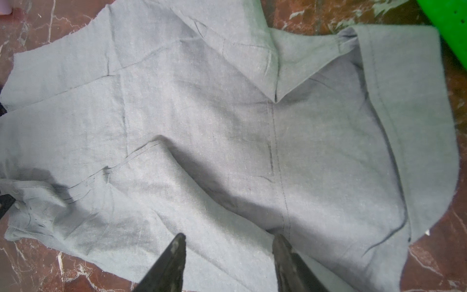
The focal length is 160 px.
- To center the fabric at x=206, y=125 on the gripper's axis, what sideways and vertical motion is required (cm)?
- You'd move 2.1 centimeters to the left and 2.4 centimeters up.
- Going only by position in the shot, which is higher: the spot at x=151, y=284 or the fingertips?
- The fingertips are higher in the shot.
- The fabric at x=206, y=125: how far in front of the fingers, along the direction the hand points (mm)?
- Something like 115 millimeters.
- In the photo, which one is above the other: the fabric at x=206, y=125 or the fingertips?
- In the photo, the fabric at x=206, y=125 is above the fingertips.
